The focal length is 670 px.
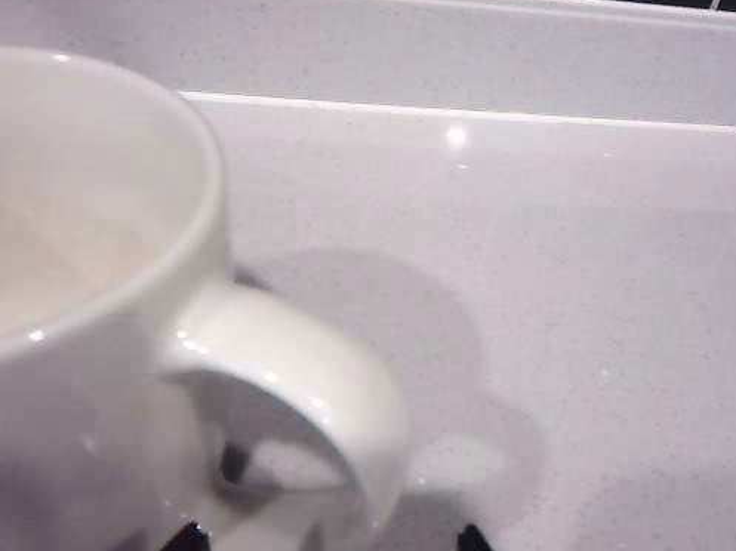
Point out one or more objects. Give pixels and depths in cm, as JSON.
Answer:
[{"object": "mug", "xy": [58, 320], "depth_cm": 8.7}]

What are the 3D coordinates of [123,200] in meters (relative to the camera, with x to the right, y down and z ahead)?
(-0.054, -0.016, 0.152)

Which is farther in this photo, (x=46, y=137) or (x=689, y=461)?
(x=689, y=461)

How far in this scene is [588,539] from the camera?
16.6 centimetres

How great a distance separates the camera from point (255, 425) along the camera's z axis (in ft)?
0.60

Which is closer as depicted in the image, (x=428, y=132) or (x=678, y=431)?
(x=678, y=431)

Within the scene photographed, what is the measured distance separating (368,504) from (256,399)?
0.09m

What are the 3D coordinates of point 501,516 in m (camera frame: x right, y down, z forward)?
(0.034, 0.061, 0.169)

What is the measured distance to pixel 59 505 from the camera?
0.10 meters

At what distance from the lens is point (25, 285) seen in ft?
0.55

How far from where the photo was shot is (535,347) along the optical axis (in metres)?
0.22

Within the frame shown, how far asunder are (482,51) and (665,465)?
0.667 ft

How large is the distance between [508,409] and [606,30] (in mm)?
201

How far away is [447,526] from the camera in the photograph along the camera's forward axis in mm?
166

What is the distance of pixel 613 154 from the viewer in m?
0.32

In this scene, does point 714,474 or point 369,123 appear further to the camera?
point 369,123

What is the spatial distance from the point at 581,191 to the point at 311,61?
5.29 inches

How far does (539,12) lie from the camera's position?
302 mm
